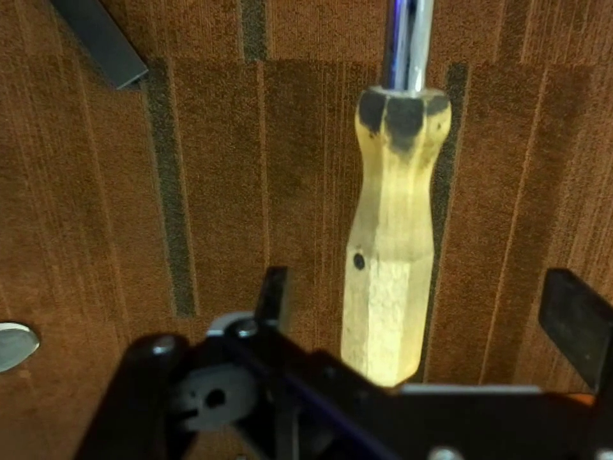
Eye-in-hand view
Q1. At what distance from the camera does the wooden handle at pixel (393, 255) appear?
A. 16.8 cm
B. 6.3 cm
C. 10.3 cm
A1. A

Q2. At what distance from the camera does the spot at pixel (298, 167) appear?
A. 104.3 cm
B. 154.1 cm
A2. A

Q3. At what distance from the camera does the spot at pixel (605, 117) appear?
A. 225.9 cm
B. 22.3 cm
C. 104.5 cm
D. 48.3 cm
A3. C

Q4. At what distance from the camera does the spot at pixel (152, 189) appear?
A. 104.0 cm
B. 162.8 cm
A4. A

